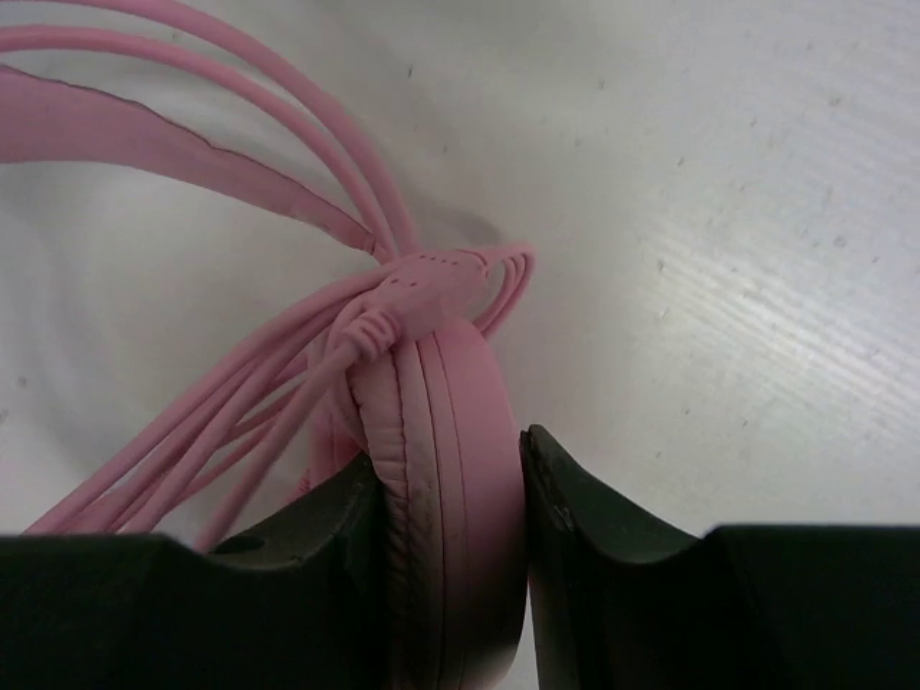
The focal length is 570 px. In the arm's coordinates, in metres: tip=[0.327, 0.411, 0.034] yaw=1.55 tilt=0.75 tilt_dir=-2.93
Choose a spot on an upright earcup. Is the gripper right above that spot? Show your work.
Upright earcup: pixel (447, 503)
Spot straight below the gripper: (459, 437)
Offset right in the picture ≈ 0.008 m (measured parallel to the ground, though from here the point appears left of the landing spot)
Offset up in the picture ≈ 0.000 m
Picture right, in the arm's axes = (cos(yaw), sin(yaw)) = (cos(1.55), sin(1.55)) = (0.021, 1.000)
Picture up, in the arm's axes = (-sin(yaw), cos(yaw)) = (-1.000, 0.021)
Move = offset right × picture right + offset up × picture up = 0.008 × (0.021, 1.000) + 0.000 × (-1.000, 0.021) = (0.000, 0.008) m
Target = tip + move = (0.327, 0.411) + (0.000, 0.008) = (0.327, 0.419) m
Distance to move = √(0.000² + 0.008²) = 0.008 m
Lined up (within 0.02 m)? 0.008 < 0.02, so yes
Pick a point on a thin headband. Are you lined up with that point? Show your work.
Thin headband: pixel (174, 121)
Spot straight below the gripper: (459, 437)
Offset right in the picture ≈ -0.110 m
Offset up in the picture ≈ 0.099 m
Picture right, in the arm's axes = (cos(yaw), sin(yaw)) = (cos(1.55), sin(1.55)) = (0.021, 1.000)
Picture up, in the arm's axes = (-sin(yaw), cos(yaw)) = (-1.000, 0.021)
Move = offset right × picture right + offset up × picture up = -0.110 × (0.021, 1.000) + 0.099 × (-1.000, 0.021) = (-0.101, -0.108) m
Target = tip + move = (0.327, 0.411) + (-0.101, -0.108) = (0.226, 0.303) m
Distance to move = √((-0.101)² + (-0.108)²) = 0.148 m
Lined up (within 0.02 m)? 0.148 ≥ 0.02, so no
